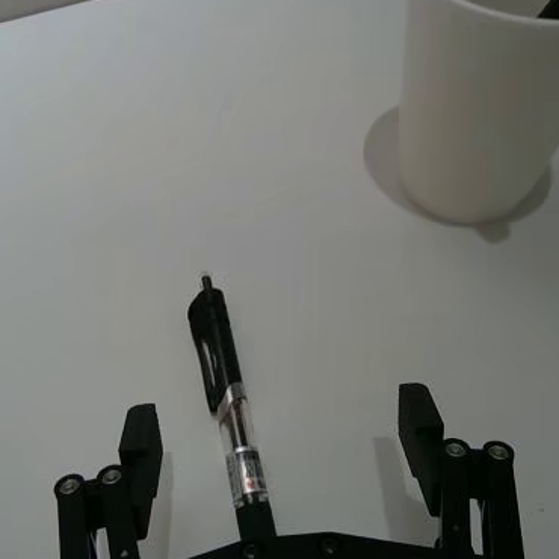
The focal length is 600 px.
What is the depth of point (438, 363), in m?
0.241
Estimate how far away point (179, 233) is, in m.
0.274
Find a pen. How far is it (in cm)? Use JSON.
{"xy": [209, 319], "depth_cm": 24.1}
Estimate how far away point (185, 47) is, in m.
0.368
